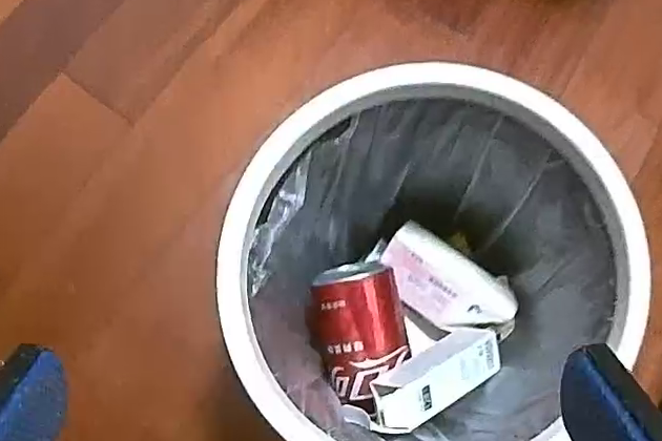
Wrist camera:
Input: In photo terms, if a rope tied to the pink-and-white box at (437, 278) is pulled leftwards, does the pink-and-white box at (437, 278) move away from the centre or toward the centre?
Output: Toward the centre.
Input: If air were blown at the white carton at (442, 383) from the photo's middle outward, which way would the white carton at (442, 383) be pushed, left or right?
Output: Right.
